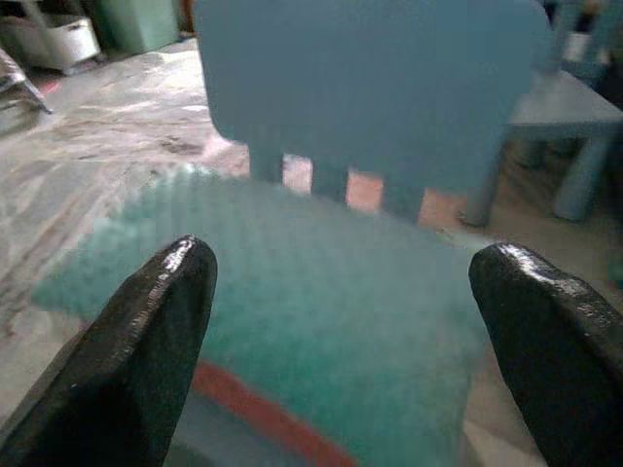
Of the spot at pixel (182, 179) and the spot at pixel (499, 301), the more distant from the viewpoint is the spot at pixel (182, 179).
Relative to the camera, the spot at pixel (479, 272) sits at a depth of 10.0 cm.
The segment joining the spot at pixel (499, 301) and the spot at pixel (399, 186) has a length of 35.2 cm.
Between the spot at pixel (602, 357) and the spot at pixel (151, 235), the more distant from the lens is the spot at pixel (151, 235).
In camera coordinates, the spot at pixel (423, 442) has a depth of 25.1 cm.
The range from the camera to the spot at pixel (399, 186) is 43.2 cm.
